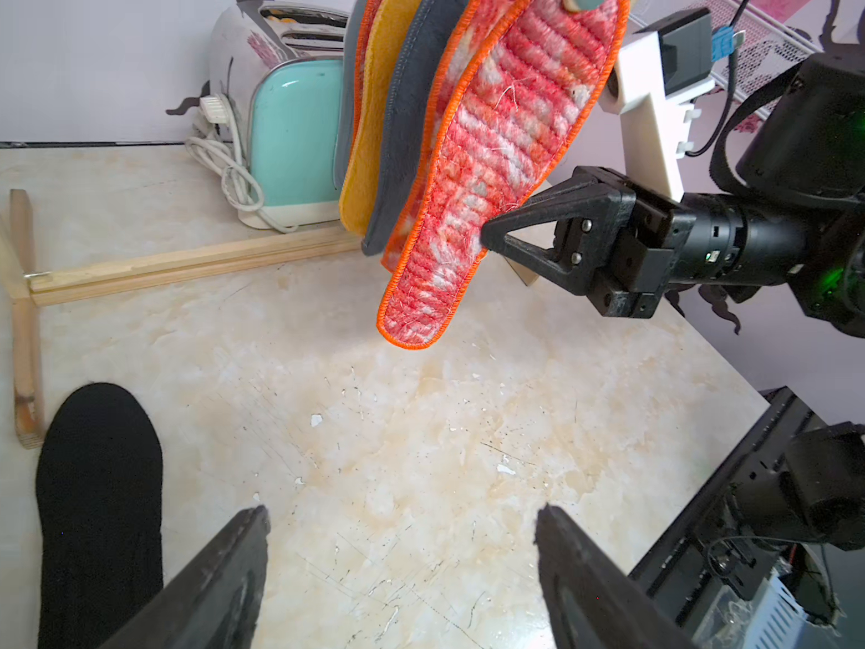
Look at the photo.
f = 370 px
Query: wrist cam says up or down from the gripper's centerline for the toaster at (x=275, y=45)?
A: up
B: down
Result: A
Query: how far r the fingers from the black insole at (x=101, y=456)
A: 0.31 m
B: 0.07 m
C: 0.15 m
Result: A
Query: The toaster at (x=275, y=45) — depth?
A: 0.38 m
B: 0.20 m
Result: A
Query: The toaster at (x=275, y=45), left of the hand or right of it?
A: left
B: right
Result: A
